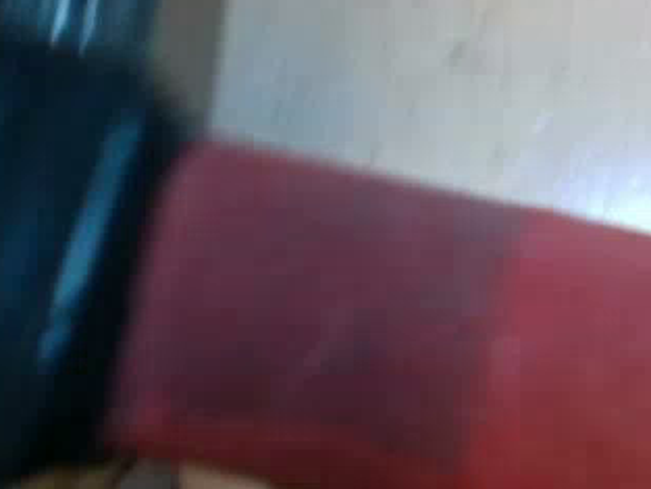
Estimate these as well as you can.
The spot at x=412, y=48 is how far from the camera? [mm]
279 millimetres.
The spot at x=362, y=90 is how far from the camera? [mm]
278 millimetres.
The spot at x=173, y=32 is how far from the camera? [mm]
262 millimetres.
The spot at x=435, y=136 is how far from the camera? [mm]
275 millimetres.
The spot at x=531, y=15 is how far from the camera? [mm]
277 millimetres.
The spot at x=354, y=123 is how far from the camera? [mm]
277 millimetres.
